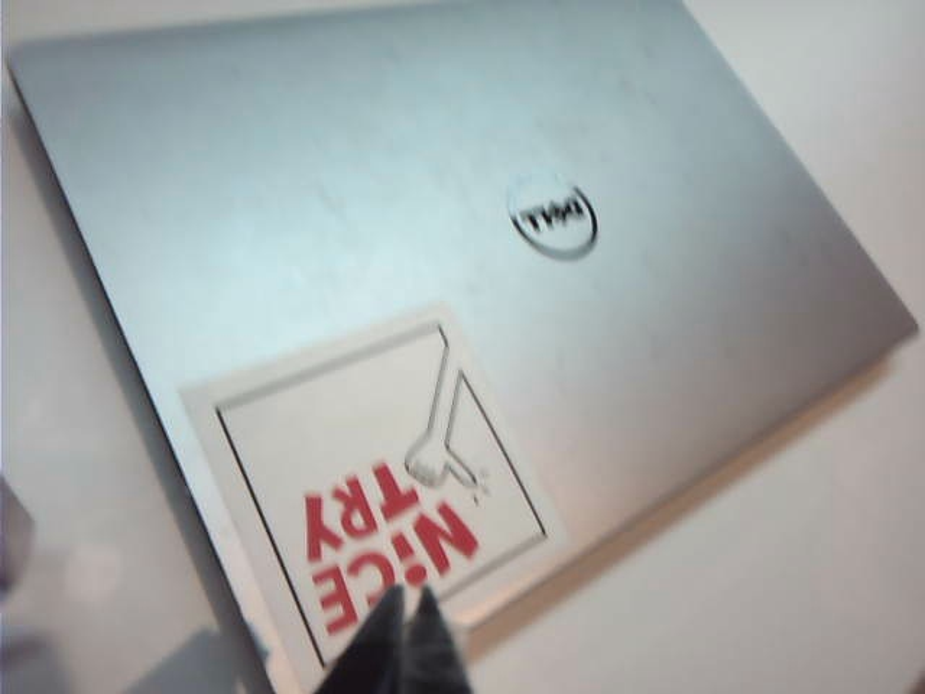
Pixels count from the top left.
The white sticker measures three inches across.
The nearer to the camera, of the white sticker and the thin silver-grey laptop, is the white sticker.
